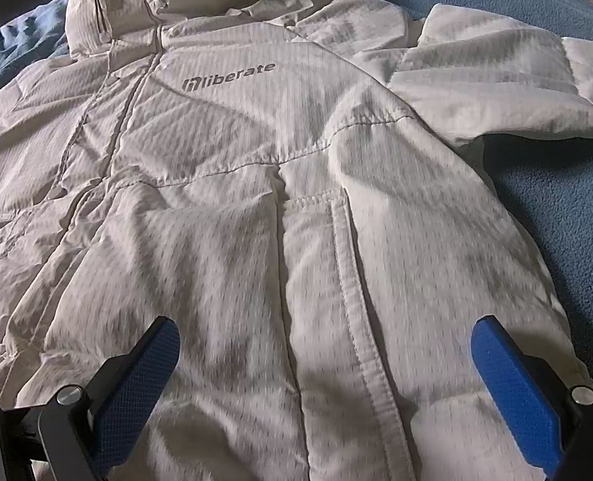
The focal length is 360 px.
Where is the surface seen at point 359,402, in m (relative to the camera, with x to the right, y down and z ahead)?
(0.021, 0.057, 0.115)

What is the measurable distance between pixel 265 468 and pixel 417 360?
67mm

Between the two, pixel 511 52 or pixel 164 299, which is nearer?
pixel 164 299

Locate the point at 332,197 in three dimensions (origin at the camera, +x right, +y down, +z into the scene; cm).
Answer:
(1.8, -2.1, 17.3)

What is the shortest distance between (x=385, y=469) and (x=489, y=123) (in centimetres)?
17.2

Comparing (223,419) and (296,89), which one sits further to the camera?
(296,89)

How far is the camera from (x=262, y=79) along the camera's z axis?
23.6 centimetres

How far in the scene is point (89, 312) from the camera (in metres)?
0.144

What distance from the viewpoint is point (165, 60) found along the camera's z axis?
0.275m

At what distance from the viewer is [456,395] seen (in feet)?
0.351

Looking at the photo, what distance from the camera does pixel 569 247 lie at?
0.472 ft

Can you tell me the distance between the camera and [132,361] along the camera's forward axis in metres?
0.084

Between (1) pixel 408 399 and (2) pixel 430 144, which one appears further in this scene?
(2) pixel 430 144

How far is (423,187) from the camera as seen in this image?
0.520 ft

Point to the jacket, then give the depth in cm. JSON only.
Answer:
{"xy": [225, 192], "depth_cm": 19.0}

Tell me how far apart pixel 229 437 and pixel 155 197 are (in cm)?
13.8

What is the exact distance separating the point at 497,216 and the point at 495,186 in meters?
0.039

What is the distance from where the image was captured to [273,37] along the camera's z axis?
0.861 ft
